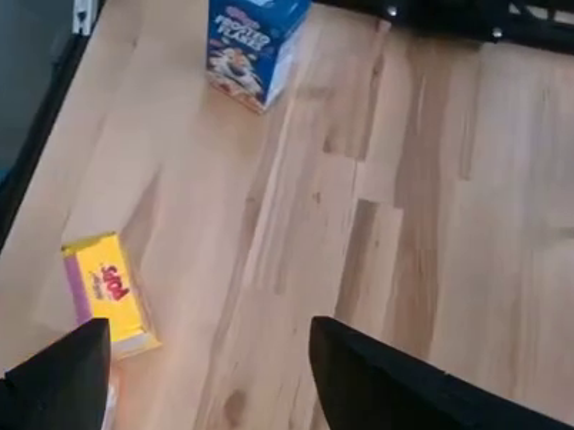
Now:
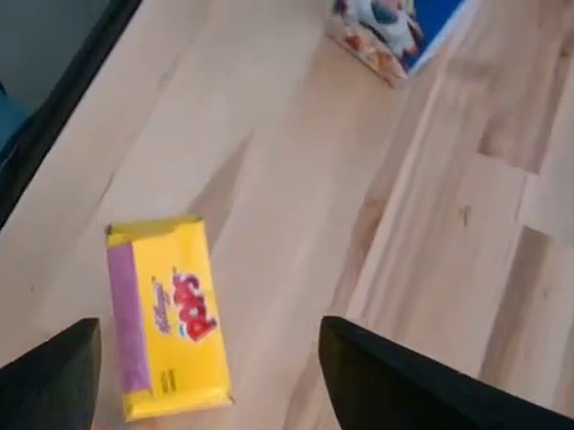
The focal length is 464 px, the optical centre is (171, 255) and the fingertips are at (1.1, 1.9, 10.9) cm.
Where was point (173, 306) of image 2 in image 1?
[103, 284]
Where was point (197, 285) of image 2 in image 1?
[116, 270]
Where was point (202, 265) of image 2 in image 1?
[118, 258]
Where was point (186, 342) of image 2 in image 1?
[113, 302]
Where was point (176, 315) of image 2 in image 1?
[105, 288]
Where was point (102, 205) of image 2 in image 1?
[65, 228]
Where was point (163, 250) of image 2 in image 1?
[94, 254]
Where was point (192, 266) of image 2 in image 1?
[112, 260]
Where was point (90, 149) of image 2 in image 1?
[51, 192]
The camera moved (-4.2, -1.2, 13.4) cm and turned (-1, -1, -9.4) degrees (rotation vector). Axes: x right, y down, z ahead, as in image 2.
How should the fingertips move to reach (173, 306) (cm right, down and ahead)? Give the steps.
Match in image 1: (103, 284)
Lens distortion: small
Without the rotation = (103, 284) rotated by (1, 1, 9.4) degrees = (108, 265)
Shift in x = 108 - 173 = -65 px
Pixels from centre = 108 - 171 = -63 px
Depth = (focal length * move right - pixels from centre * move ahead) / shift = (464 * (-4.2) - (-63) * 13.4) / (-65) = (-1948.8 - (-844.2)) / (-65) = -1104.6 / (-65) = 17.0 cm
Right of the camera = (x - centre x) * depth / focal length = (173 - 171) * 17.0 / 464 = 0.1 cm
Down from the camera = (y - centre y) * depth / focal length = (306 - 255) * 17.0 / 464 = 1.9 cm
From the fingertips = (right, down, depth) - fingertips = (0.1, 1.9, 17.0) - (1.1, 1.9, 10.9) = (-1.0, 0.0, 6.1) cm
Between the fingers? no
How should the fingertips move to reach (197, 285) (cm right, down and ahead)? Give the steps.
Match in image 1: (116, 270)
Lens distortion: small
Without the rotation = (116, 270) rotated by (1, 1, 9.4) degrees = (123, 253)
Shift in x = 123 - 197 = -74 px
Pixels from centre = 123 - 171 = -48 px
Depth = (focal length * move right - pixels from centre * move ahead) / shift = (464 * (-4.2) - (-48) * 13.4) / (-74) = (-1948.8 - (-643.2)) / (-74) = -1305.6 / (-74) = 17.6 cm
Right of the camera = (x - centre x) * depth / focal length = (197 - 171) * 17.6 / 464 = 1.0 cm
Down from the camera = (y - centre y) * depth / focal length = (285 - 255) * 17.6 / 464 = 1.1 cm
From the fingertips = (right, down, depth) - fingertips = (1.0, 1.1, 17.6) - (1.1, 1.9, 10.9) = (-0.1, -0.8, 6.7) cm
Between the fingers? no
